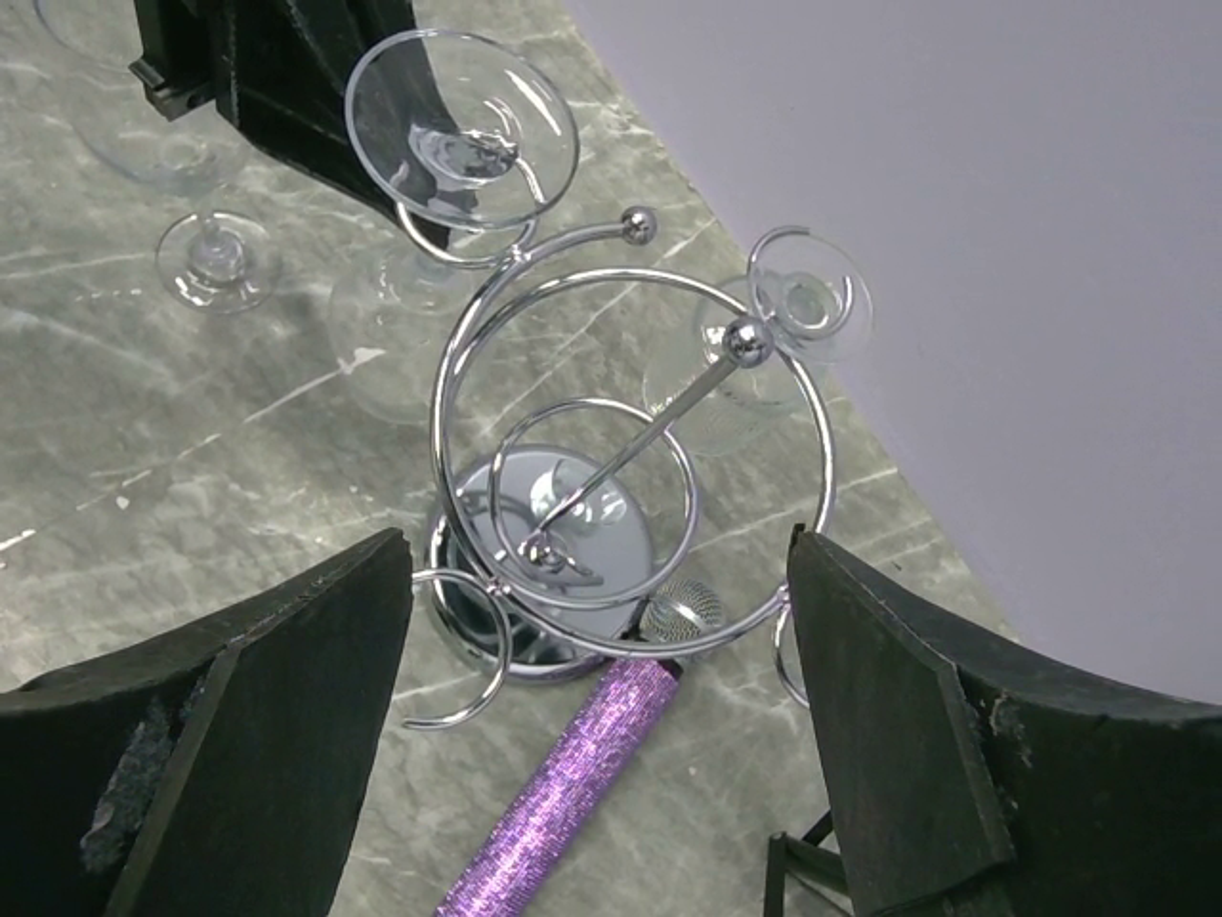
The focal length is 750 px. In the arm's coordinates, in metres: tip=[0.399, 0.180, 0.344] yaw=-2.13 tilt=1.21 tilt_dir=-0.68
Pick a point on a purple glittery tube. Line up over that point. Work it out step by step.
Purple glittery tube: at (531, 835)
Where the gripper would land: (445, 648)
Offset right in the image ~ 0.050 m
Offset up in the image ~ -0.099 m
Image right, in the arm's axes = (cos(yaw), sin(yaw)) = (cos(-2.13), sin(-2.13)) = (-0.531, -0.848)
Image up, in the arm's axes = (-sin(yaw), cos(yaw)) = (0.848, -0.531)
Move = offset right * image right + offset up * image up = 0.050 * (-0.531, -0.848) + (-0.099) * (0.848, -0.531) = (-0.111, 0.010) m
New position = tip + move = (0.399, 0.180) + (-0.111, 0.010) = (0.288, 0.190) m
Distance to move = sqrt((-0.111)**2 + 0.010**2) = 0.111 m
Lined up before moving (within 0.02 m)? 0.111 >= 0.02, so no
